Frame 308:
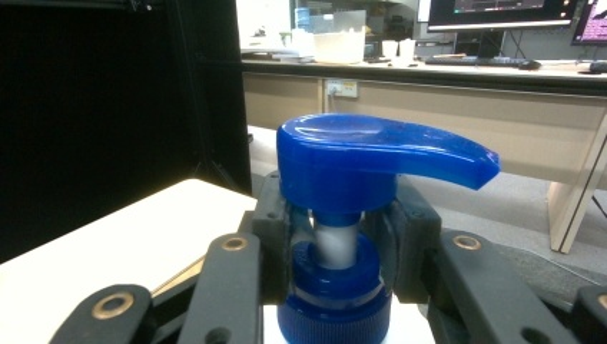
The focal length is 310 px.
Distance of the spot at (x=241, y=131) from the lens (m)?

1.450 meters

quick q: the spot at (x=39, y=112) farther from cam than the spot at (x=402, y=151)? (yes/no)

yes

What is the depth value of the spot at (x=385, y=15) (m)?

4.829 meters

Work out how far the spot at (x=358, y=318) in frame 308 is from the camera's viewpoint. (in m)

0.081 meters

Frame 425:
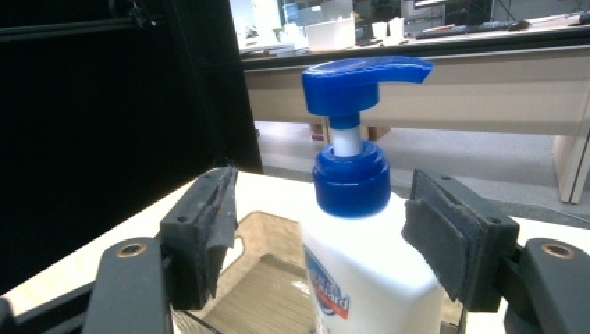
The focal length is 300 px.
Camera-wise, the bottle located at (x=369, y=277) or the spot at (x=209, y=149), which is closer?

the bottle located at (x=369, y=277)

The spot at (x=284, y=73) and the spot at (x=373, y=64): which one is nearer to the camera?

the spot at (x=373, y=64)

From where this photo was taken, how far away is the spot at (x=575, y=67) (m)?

1.147 meters

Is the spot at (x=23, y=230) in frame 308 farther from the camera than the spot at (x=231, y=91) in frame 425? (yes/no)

no

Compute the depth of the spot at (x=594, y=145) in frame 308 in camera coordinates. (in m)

1.158 meters

